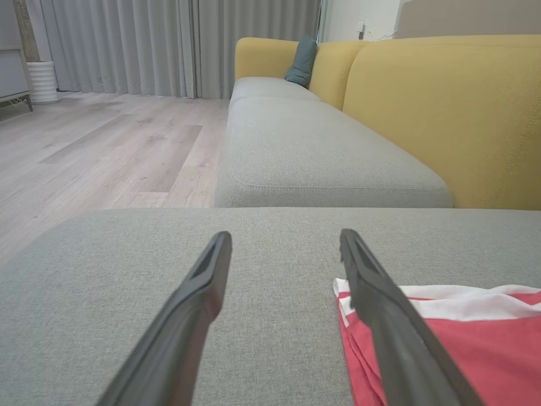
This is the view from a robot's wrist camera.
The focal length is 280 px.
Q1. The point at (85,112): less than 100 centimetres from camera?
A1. no

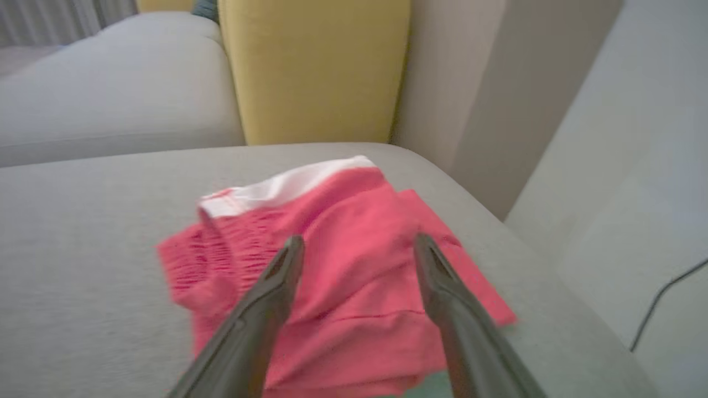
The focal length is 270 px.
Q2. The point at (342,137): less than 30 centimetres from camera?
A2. no

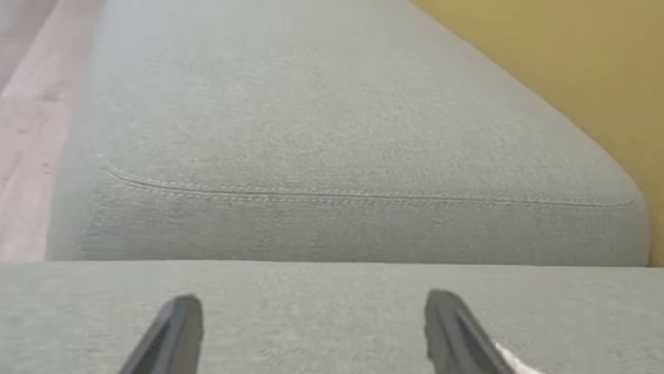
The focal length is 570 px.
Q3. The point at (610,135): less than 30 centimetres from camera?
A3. no

